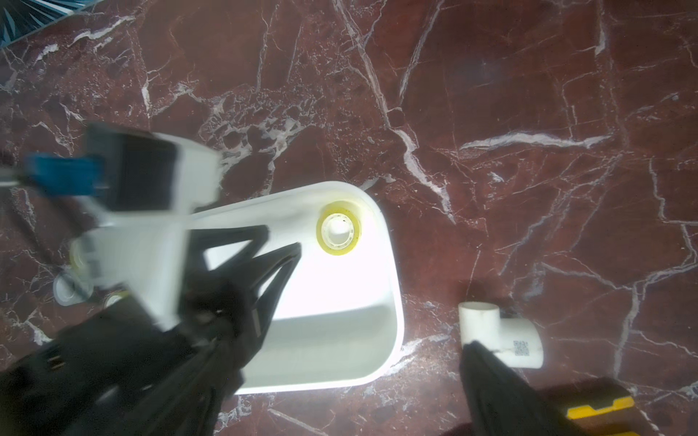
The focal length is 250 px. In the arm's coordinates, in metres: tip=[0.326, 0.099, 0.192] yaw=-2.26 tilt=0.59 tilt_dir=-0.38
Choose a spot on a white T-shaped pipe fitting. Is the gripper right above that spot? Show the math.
White T-shaped pipe fitting: pixel (498, 336)
Spot straight below the gripper: (376, 281)
Gap right in the picture ~ 0.107 m
Gap up in the picture ~ -0.036 m
Picture right, in the arm's axes = (cos(yaw), sin(yaw)) = (cos(-2.26), sin(-2.26)) = (-0.636, -0.772)
Picture up, in the arm's axes = (-sin(yaw), cos(yaw)) = (0.772, -0.636)
Move = gap right * picture right + gap up * picture up = 0.107 * (-0.636, -0.772) + (-0.036) * (0.772, -0.636) = (-0.096, -0.060) m
New position = tip + move = (0.326, 0.099) + (-0.096, -0.060) = (0.230, 0.039) m
Distance to move = sqrt((-0.096)**2 + (-0.060)**2) = 0.113 m
Lined up (within 0.02 m)? 0.113 >= 0.02, so no
